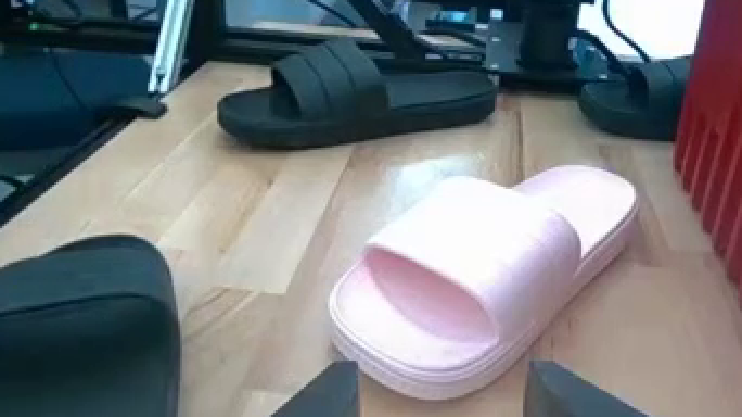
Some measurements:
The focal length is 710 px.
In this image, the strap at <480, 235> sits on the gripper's right.
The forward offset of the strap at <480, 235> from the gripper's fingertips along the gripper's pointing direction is 23.8 cm.
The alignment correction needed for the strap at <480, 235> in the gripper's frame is 3.7 cm right and 5.5 cm down.
